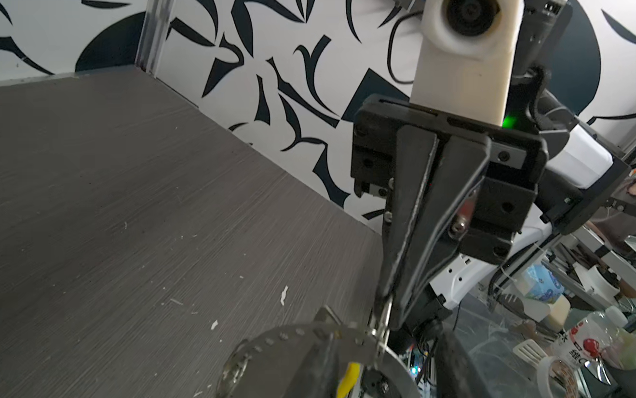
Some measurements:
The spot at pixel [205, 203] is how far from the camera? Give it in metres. ~0.630m
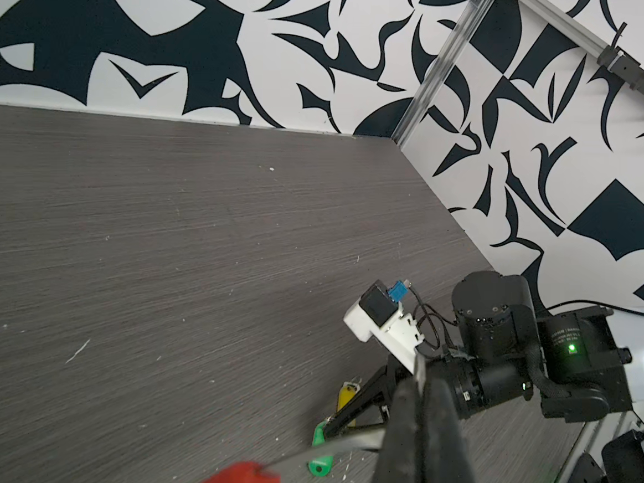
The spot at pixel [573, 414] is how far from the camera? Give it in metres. ~0.297m
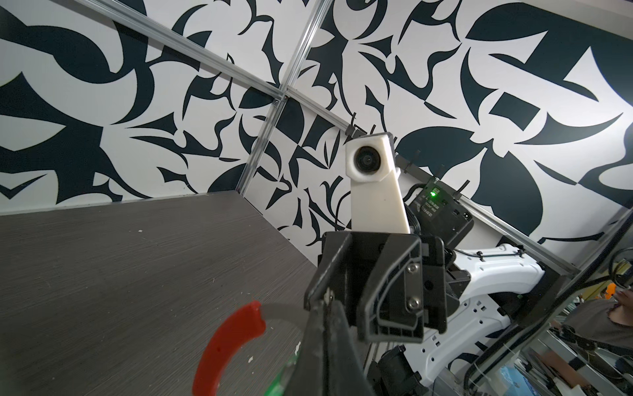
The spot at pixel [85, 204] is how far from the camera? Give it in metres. ~0.540m
